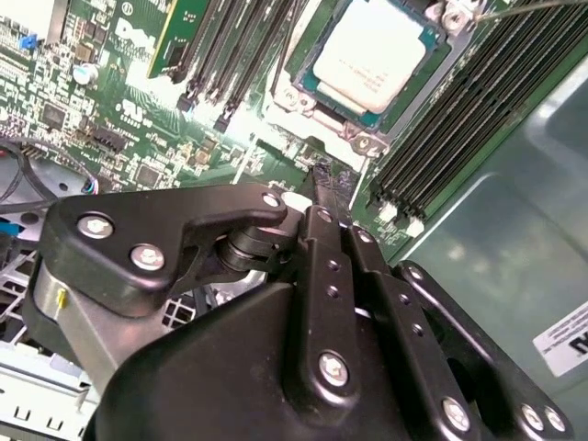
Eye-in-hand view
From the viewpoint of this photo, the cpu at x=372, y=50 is 6.8 in away.
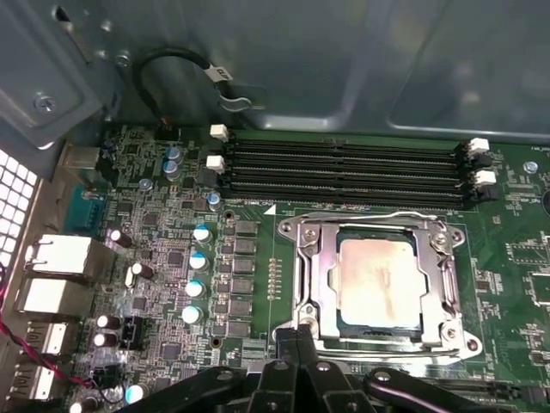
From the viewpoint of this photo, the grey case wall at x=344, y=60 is 6.3 in away.
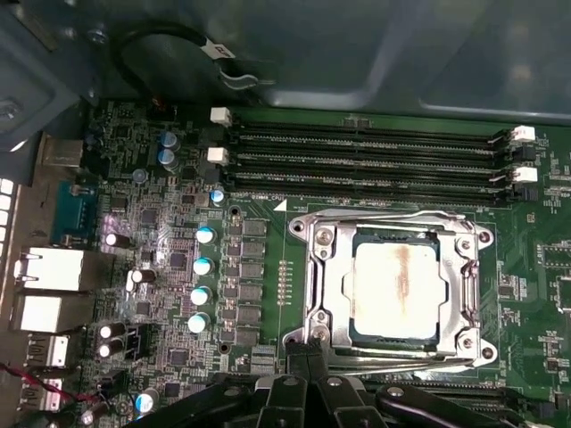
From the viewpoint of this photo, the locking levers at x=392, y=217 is 6.9 in away.
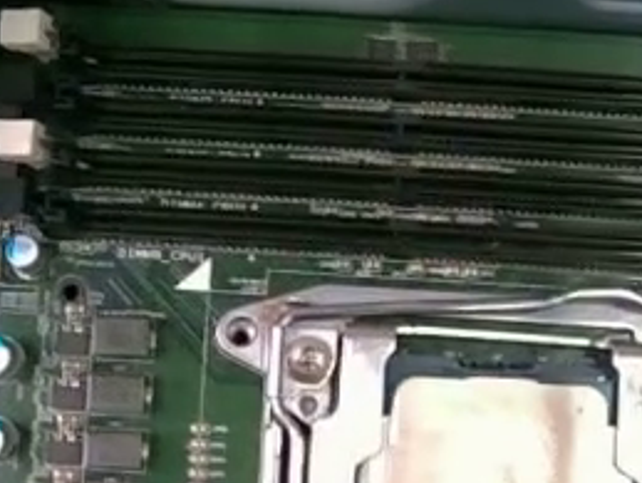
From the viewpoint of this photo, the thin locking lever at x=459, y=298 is 7.2 in away.
